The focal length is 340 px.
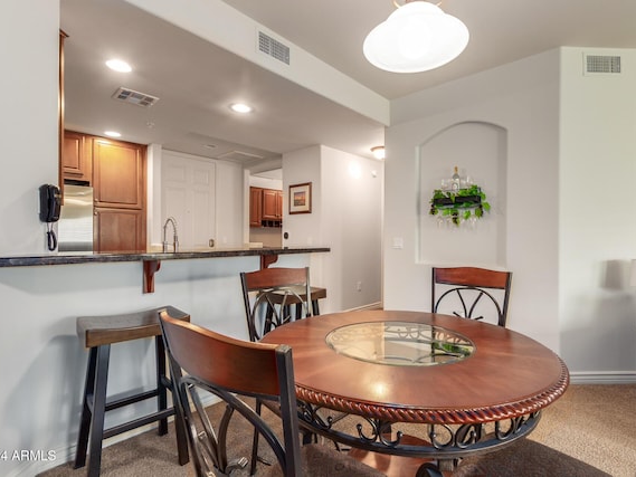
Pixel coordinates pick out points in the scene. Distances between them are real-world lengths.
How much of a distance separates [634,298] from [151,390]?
3613 mm

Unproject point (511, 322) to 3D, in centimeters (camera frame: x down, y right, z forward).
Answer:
(72, 166, 283)

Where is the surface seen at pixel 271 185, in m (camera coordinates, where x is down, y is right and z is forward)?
(-1.12, -0.99, 7.27)

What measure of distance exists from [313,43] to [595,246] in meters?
2.75

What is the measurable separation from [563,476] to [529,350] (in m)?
0.37

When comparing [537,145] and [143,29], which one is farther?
[537,145]

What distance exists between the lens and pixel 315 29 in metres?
2.45

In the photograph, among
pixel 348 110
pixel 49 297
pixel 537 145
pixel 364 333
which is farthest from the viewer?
pixel 348 110

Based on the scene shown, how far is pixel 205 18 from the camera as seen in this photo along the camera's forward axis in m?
2.13

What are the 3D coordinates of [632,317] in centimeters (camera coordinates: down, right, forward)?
(64, 254, 261)

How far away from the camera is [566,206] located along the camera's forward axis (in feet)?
8.55

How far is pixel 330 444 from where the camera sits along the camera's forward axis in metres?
2.07

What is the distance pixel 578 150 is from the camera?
8.55ft

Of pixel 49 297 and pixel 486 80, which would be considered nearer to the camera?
pixel 49 297

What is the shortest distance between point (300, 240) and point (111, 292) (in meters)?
3.00

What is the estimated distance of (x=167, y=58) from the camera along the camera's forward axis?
2.40m

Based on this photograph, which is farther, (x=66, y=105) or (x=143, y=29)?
(x=66, y=105)

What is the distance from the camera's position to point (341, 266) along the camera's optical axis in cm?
472

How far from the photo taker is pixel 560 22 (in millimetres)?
2311

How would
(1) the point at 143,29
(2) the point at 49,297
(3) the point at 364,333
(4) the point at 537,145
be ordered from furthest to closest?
1. (4) the point at 537,145
2. (1) the point at 143,29
3. (2) the point at 49,297
4. (3) the point at 364,333

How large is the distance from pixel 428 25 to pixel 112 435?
228 centimetres

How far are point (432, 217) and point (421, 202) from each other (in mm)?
190

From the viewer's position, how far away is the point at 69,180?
4.07 metres
